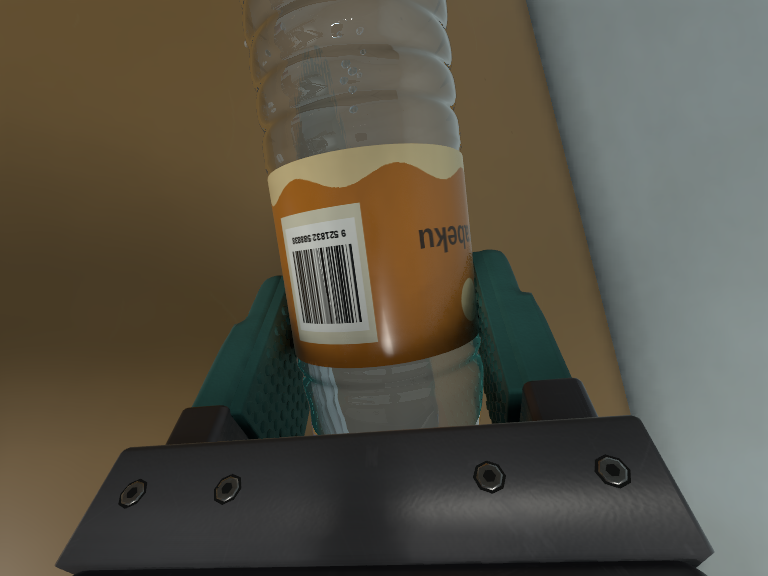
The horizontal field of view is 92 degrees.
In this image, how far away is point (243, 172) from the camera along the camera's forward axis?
248mm

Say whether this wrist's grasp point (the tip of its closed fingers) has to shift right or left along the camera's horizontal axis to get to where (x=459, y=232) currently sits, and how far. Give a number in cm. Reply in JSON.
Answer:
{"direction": "right", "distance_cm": 1.9}

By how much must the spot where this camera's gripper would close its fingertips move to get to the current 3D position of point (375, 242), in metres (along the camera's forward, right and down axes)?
(-0.044, -0.003, -0.017)

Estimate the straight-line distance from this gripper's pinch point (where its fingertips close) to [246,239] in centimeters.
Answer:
14.8

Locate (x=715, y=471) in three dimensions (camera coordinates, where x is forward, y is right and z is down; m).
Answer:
(0.405, 0.363, 0.201)

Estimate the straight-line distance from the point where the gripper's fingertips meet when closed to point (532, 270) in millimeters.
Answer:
313

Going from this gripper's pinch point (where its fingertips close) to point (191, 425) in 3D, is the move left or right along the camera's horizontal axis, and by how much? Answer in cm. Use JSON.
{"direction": "left", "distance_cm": 4.3}

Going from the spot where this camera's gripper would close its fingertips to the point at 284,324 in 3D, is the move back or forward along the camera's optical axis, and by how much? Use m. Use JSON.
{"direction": "back", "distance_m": 0.021}

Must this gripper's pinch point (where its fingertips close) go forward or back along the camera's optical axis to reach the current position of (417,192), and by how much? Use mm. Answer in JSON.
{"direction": "back", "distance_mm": 43}

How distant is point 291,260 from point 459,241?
4.5cm

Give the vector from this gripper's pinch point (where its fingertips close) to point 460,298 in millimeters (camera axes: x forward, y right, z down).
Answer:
(-33, 19, -3)

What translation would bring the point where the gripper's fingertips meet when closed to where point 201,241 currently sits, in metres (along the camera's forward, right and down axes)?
(0.096, -0.113, -0.035)

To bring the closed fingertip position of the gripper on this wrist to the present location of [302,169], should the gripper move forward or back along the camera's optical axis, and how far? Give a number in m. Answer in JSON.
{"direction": "back", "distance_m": 0.042}

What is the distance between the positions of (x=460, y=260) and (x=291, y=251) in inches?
1.76

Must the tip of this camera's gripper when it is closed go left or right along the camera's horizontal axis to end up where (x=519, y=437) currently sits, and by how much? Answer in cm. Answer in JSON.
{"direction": "right", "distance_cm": 2.1}

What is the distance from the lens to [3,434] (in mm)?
169

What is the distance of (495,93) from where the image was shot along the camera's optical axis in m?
0.415

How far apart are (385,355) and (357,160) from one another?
0.047 meters

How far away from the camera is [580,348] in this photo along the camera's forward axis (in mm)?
425

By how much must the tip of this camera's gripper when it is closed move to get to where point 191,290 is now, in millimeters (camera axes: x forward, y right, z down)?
(89, -116, -5)
